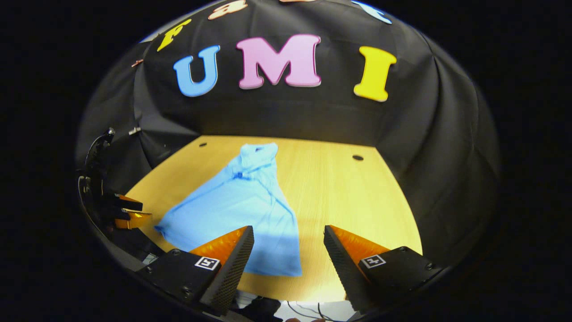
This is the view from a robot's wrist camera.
If you measured from the camera, how much farther would the surface at x=174, y=119 be than the surface at x=344, y=217, in millimetres? Tell me briefly.

350mm.

What is the depth value of the surface at x=273, y=57, in millimetres? Tell me briefly.

Estimated at 442mm.

Of the surface at x=313, y=75 and the surface at x=342, y=204, which one is farther from the camera? Answer in a sentence.

The surface at x=313, y=75 is the more distant one.

Depth to the surface at x=247, y=60, please. (in millimetres) Tell me briefly.

Roughly 453mm.

Where along the depth axis is the surface at x=185, y=94, counting from the camera, in millimetres? Tell me briefly.

About 573mm from the camera.

